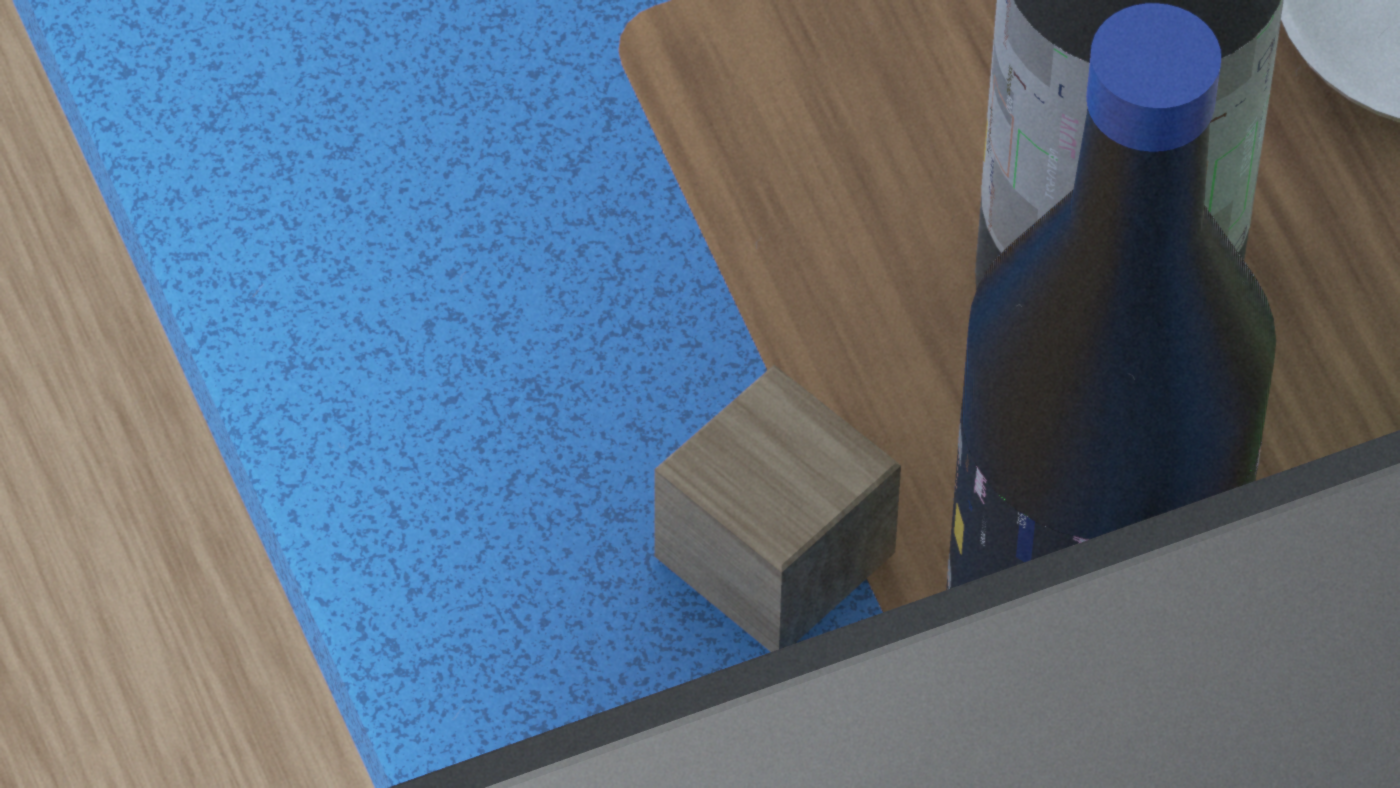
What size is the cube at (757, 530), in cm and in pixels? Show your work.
Physical size ≈ 6.4 cm
Opposite edges: (704, 596), (846, 423)
Size in the image = √((846 - 704)² + (596 - 423)²) = 224 px
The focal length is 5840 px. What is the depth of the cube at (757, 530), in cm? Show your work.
Depth = focal length · physical size / size in the image = 5840 · 6.4 / 224 = 166.9 cm
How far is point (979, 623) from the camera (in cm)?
104.2
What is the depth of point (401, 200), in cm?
168.9
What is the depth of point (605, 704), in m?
1.597
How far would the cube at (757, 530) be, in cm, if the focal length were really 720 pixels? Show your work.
Depth = focal length · physical size / size in the image = 720 · 6.4 / 224 = 20.6 cm
